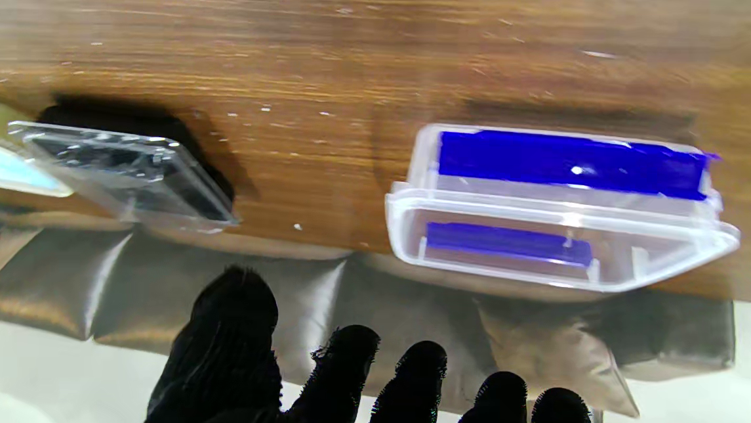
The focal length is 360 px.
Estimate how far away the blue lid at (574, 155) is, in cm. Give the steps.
Physical span ≈ 3.0 cm
Opposite edges: (571, 185), (576, 136)
Span in the image = sqrt((576 - 571)^2 + (185 - 136)^2) = 49 px
Distance = focal length * physical span / span in the image = 360 * 3.0 / 49 = 22.0 cm
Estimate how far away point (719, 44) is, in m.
0.160
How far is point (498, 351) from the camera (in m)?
0.521
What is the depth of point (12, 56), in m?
0.266
